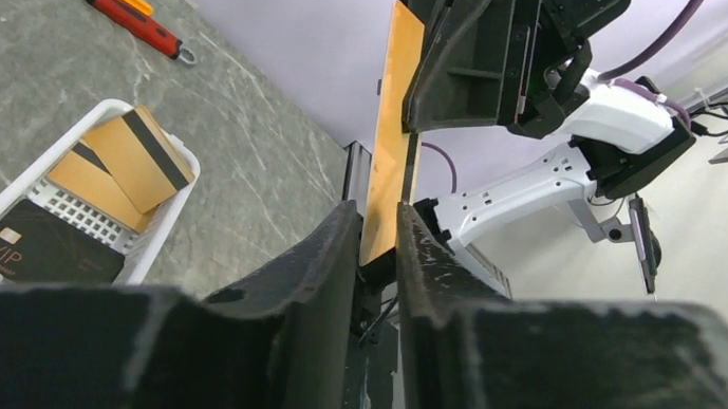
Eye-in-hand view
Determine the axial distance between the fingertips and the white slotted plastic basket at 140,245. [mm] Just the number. 100
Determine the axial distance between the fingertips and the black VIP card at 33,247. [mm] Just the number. 70
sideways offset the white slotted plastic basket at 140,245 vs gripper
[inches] left 8.2
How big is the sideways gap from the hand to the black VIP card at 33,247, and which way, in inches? left 10.0
